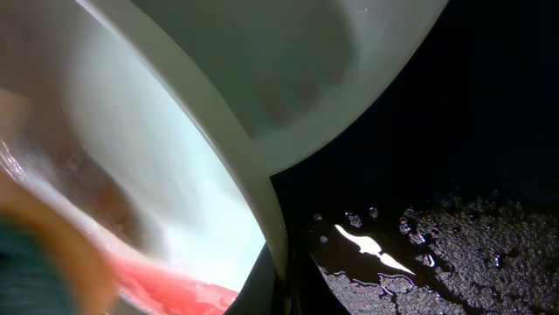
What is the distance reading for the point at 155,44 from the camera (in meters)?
0.098

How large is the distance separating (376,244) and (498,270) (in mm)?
38

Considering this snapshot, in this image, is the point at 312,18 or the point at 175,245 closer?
the point at 312,18

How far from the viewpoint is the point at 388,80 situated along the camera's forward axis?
0.088 m

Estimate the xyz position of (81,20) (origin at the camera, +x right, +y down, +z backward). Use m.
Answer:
(-0.069, -0.048, -0.100)

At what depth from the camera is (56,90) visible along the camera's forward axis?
0.389 feet

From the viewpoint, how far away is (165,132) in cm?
10.9

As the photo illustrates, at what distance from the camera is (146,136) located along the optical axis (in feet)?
0.369

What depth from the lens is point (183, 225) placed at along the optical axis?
125 millimetres

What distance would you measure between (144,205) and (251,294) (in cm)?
8.9

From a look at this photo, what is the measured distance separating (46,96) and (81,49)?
0.034 metres

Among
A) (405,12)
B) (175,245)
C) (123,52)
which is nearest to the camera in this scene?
(405,12)

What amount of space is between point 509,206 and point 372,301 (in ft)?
0.200

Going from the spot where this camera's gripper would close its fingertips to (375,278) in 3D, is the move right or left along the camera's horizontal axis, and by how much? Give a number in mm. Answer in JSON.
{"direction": "right", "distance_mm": 38}

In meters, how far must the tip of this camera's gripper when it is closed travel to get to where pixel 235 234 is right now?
0.026

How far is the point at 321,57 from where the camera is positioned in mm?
96

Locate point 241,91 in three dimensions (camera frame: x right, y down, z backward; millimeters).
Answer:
(-14, -25, -108)

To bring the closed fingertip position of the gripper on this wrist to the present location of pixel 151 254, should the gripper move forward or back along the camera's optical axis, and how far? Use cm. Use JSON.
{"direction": "forward", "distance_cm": 4.5}

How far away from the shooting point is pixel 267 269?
7.1cm

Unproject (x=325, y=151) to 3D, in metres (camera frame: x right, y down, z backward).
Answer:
(0.018, -0.002, -0.106)

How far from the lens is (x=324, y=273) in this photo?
119mm

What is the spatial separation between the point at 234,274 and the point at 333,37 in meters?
0.102

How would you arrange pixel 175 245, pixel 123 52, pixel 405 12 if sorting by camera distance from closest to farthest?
pixel 405 12
pixel 123 52
pixel 175 245

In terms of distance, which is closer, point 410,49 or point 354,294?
point 410,49

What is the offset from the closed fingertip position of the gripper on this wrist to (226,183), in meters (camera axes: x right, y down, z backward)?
(-0.019, -0.025, -0.013)

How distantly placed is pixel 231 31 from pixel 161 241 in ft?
0.325

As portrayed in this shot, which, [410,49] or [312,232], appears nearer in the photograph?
[410,49]
